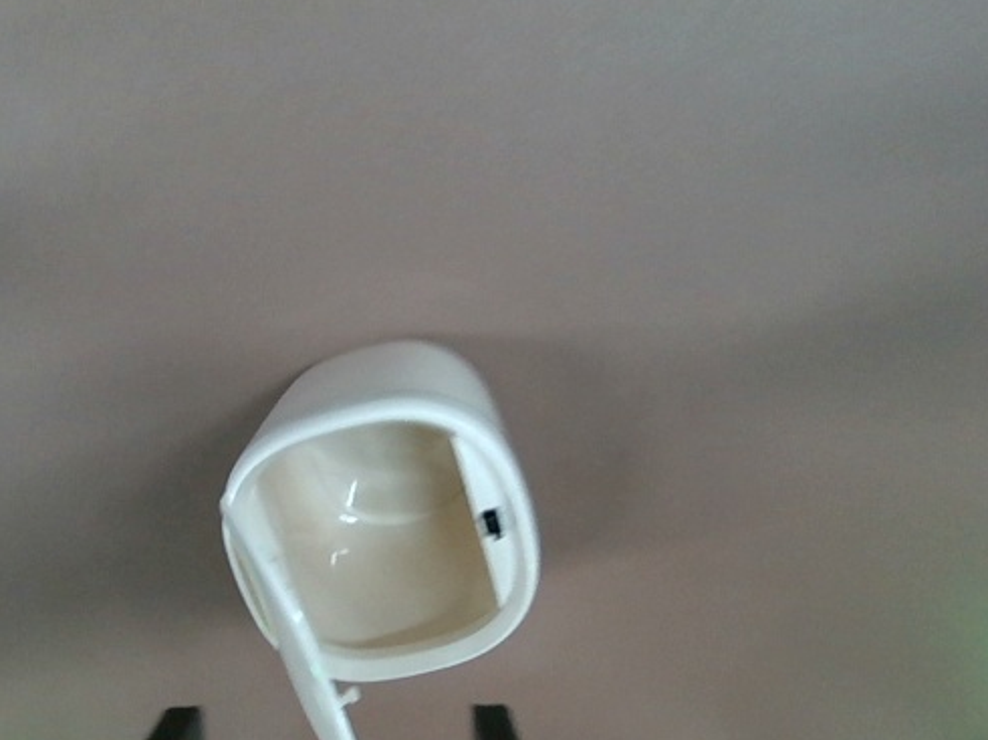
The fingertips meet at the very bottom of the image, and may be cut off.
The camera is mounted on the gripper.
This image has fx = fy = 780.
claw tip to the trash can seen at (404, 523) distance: 276 mm.
